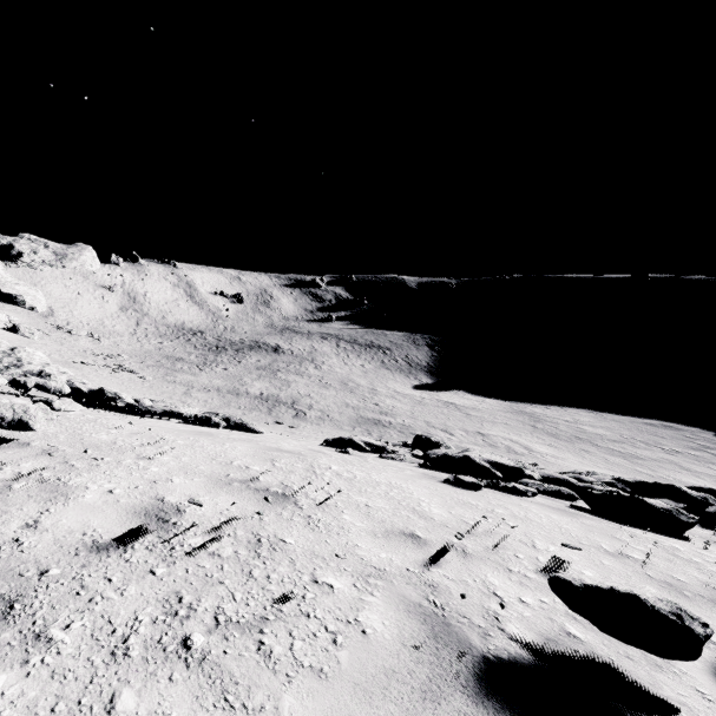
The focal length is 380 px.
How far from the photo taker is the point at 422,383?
2471 inches

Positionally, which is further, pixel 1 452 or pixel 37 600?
pixel 1 452

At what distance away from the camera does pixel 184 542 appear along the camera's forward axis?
2620 millimetres

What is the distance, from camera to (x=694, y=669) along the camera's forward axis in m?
2.24

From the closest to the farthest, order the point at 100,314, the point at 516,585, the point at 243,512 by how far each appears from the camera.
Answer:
1. the point at 516,585
2. the point at 243,512
3. the point at 100,314

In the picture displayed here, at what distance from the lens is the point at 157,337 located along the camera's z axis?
65.8 metres

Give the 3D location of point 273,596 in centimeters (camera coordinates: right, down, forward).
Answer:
(-49, 138, 221)

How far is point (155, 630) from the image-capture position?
5.91 ft

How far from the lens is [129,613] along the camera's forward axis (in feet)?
6.15

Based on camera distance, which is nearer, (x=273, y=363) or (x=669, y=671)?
(x=669, y=671)

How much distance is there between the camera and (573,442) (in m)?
33.8

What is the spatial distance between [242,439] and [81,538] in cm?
429

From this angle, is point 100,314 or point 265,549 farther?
point 100,314

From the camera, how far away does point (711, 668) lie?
7.49 ft

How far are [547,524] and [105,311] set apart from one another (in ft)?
270

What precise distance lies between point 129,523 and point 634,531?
5.68m

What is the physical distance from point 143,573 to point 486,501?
3834mm

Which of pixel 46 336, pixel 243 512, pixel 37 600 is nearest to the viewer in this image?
pixel 37 600

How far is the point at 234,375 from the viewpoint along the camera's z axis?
156 ft

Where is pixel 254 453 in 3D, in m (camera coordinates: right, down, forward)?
(-1.41, 1.31, 5.14)

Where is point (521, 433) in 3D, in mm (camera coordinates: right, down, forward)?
(15173, 7036, 35125)

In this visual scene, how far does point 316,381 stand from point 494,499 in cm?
4507

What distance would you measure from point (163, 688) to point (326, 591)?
1.01m
